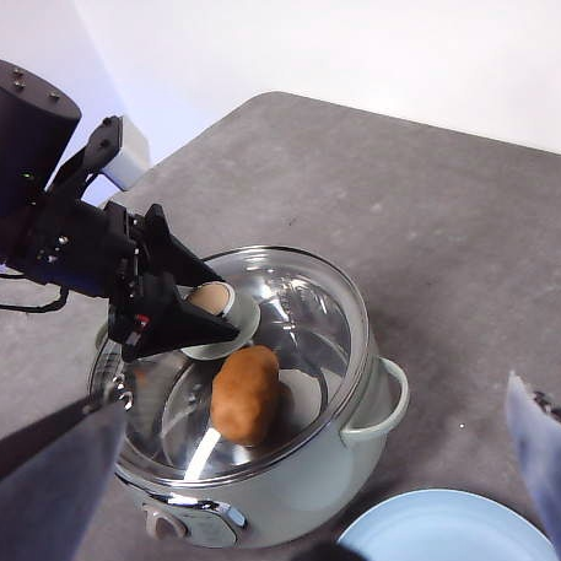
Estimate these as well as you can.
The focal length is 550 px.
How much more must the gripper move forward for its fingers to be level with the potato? 11.4 inches.
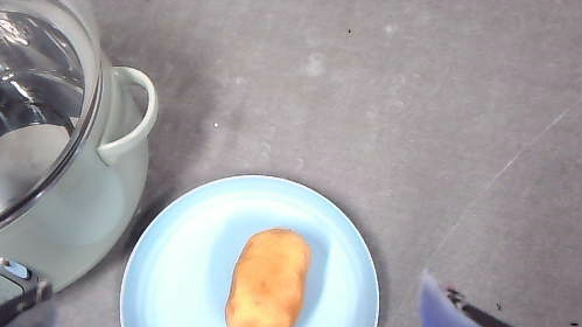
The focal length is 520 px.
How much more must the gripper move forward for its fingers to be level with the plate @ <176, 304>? 9.9 inches.
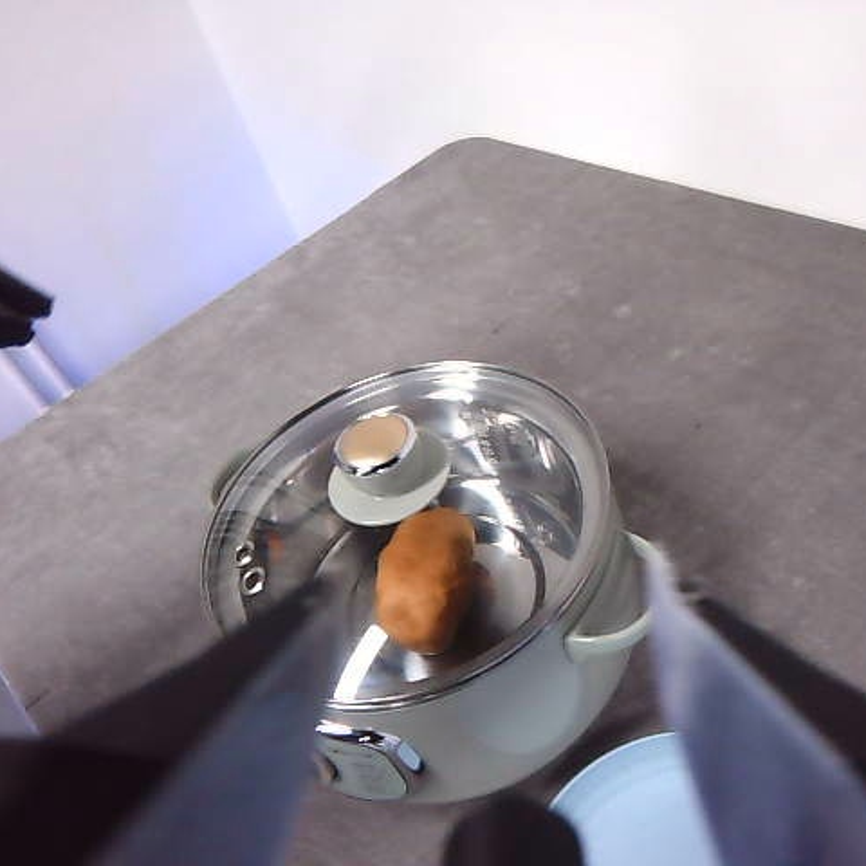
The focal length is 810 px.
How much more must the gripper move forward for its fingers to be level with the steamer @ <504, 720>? 8.5 inches.
